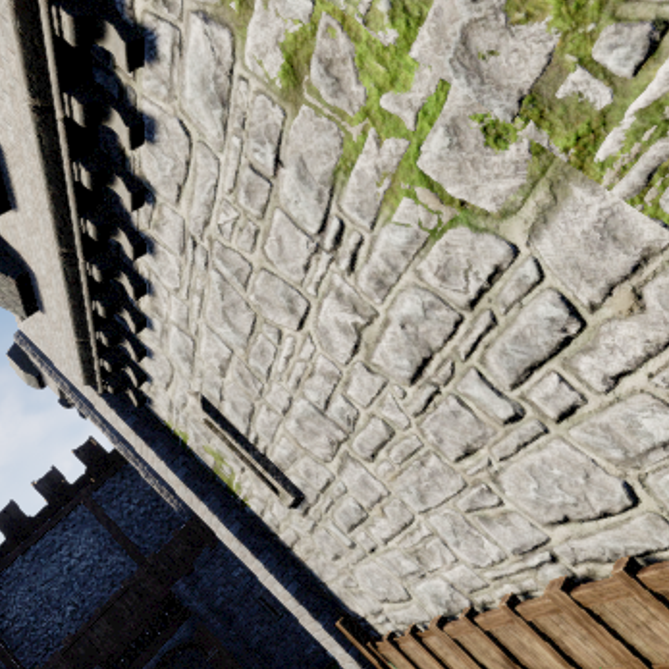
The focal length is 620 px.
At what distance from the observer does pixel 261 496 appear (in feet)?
36.1

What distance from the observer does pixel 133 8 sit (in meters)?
5.24

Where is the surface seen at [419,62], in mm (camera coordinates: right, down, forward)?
(523, -1723, 3866)

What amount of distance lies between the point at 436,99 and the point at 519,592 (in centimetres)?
552

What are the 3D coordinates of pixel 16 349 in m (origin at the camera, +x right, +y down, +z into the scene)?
(-14.04, 0.66, 26.04)

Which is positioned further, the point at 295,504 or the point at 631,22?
the point at 295,504

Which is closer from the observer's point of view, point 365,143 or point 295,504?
point 365,143

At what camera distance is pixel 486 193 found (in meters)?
4.17

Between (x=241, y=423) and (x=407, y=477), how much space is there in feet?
10.7

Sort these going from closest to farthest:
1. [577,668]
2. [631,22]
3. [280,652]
1. [631,22]
2. [577,668]
3. [280,652]

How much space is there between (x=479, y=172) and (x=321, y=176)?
4.75ft

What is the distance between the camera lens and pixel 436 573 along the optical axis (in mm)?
8205

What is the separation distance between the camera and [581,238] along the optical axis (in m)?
3.95

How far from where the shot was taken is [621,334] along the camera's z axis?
4207mm

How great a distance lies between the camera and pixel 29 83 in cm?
621

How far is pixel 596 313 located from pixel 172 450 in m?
9.84

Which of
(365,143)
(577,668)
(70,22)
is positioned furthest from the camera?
(577,668)

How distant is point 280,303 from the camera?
668 centimetres

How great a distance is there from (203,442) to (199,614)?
9264 millimetres

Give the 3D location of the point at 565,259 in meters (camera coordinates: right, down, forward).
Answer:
(1.47, -0.50, 4.11)

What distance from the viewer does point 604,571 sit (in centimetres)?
590

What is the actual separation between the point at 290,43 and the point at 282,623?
1794cm

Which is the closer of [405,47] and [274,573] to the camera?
[405,47]
